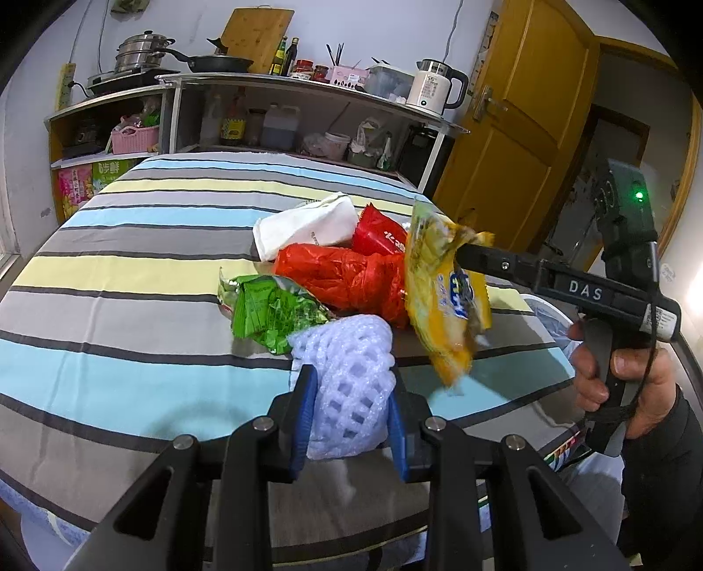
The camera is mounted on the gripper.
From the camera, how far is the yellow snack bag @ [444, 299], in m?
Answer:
Approximately 0.169m.
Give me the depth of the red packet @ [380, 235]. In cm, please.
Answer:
Approximately 20.7cm.
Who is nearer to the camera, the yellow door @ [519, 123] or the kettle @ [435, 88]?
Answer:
The kettle.
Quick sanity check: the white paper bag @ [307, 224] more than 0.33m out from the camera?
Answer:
No.
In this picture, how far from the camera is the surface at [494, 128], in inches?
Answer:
Approximately 35.4in.
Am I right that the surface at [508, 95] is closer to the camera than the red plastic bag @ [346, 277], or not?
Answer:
No.
